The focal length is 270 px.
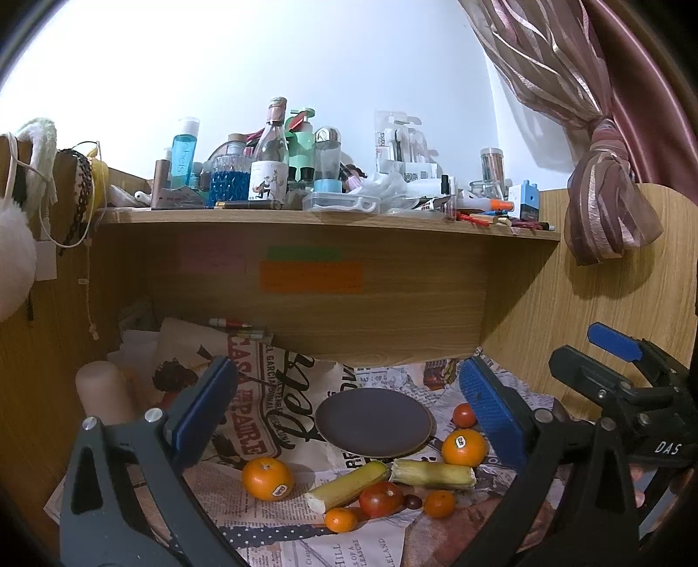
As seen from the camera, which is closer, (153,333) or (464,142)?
(153,333)

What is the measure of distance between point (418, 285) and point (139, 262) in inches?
23.47

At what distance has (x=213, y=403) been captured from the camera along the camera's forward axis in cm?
7.9

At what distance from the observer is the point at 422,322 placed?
1.925 ft

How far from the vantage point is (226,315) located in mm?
506

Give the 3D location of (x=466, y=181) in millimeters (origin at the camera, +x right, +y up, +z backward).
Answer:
(281, 239, -568)

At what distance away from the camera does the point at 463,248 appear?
0.573 meters

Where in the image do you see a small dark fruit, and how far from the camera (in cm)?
(411, 502), 22.9 cm

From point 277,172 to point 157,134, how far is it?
1.341ft

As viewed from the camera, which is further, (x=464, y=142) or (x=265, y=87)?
(x=464, y=142)

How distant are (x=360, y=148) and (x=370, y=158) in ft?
0.094

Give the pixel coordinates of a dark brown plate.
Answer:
[374, 422]

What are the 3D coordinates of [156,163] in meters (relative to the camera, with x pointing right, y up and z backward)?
(-0.271, 0.166, -0.279)

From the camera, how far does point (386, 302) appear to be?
22.24 inches

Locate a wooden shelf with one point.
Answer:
[332,218]

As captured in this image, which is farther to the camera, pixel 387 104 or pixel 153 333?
pixel 387 104

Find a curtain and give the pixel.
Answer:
(607, 210)

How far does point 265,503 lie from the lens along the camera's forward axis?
22.5 cm

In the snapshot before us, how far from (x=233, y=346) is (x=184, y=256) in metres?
0.226

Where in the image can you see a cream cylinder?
(104, 393)

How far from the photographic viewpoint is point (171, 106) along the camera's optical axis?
1.359 feet

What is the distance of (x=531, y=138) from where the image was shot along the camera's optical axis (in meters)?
0.447
